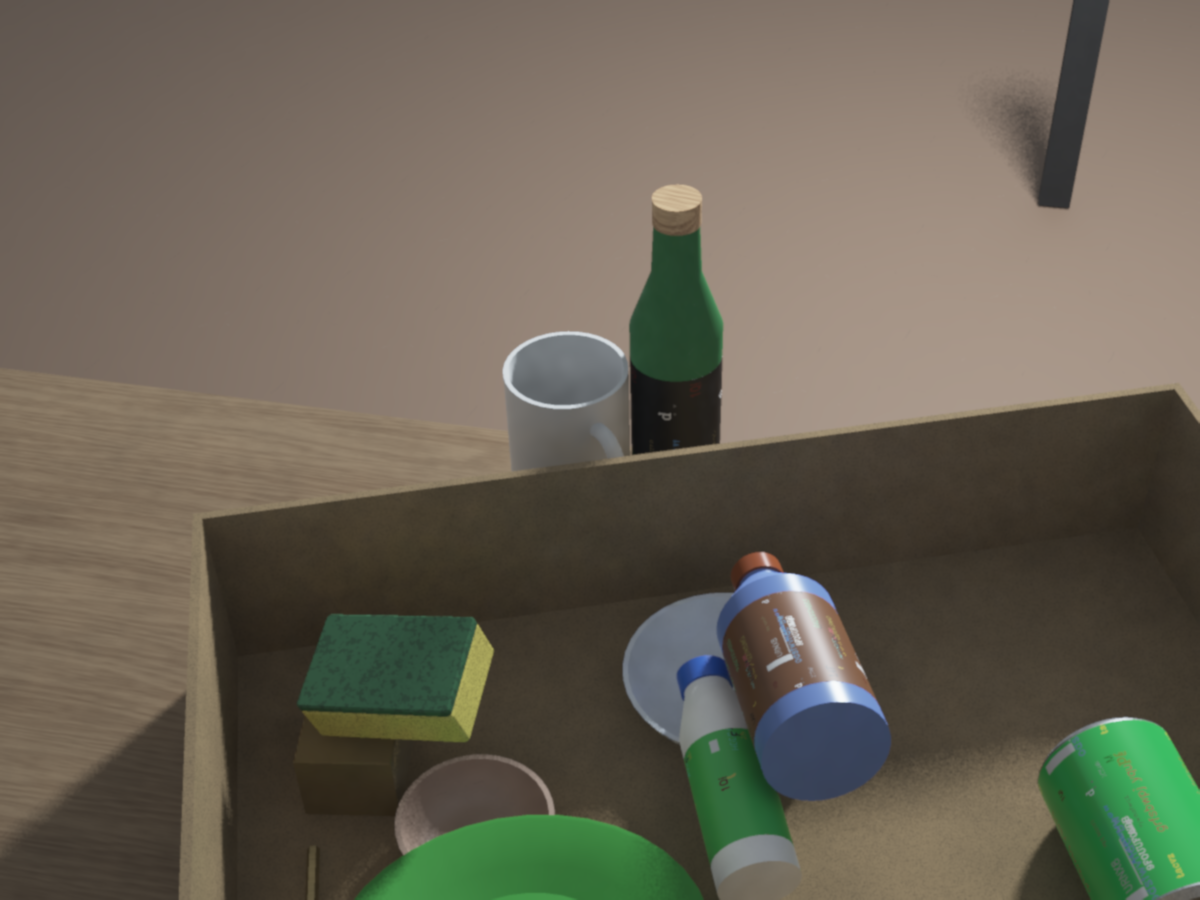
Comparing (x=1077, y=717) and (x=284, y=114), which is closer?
(x=1077, y=717)

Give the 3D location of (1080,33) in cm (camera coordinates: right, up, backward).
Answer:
(80.7, 69.9, -265.5)

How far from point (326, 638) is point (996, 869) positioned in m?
0.38

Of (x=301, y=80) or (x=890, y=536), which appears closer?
(x=890, y=536)

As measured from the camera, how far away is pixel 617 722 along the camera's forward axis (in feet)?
3.06

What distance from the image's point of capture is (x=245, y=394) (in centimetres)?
252.6

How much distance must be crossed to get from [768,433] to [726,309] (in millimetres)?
330

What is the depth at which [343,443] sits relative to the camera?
1.14 meters

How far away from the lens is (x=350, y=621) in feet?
2.87

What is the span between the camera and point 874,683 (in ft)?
3.12

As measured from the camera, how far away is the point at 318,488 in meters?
1.10

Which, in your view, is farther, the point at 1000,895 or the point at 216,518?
the point at 216,518

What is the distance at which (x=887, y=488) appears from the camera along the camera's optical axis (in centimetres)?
98.4

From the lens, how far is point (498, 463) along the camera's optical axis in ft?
3.67

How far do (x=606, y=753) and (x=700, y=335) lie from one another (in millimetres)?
262

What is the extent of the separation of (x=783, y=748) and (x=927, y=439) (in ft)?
0.84

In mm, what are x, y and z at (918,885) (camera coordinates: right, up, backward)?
(170, -232, -844)
